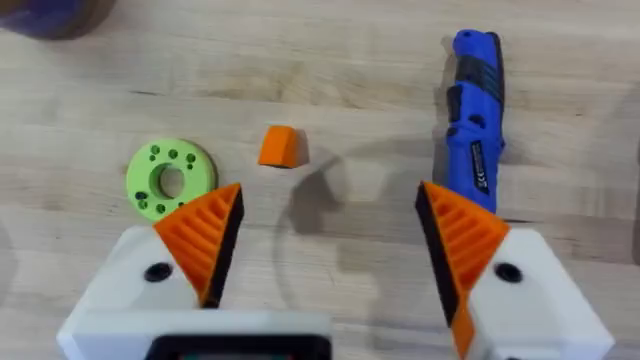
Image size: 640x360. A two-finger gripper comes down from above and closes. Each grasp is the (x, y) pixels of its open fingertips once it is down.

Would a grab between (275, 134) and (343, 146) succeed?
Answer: No

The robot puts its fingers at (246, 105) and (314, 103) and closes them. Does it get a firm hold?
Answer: No

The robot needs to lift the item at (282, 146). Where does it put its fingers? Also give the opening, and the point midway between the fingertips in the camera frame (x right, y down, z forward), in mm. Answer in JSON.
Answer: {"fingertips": [[254, 143], [304, 147]], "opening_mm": 45, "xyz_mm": [-41, -26, 332]}

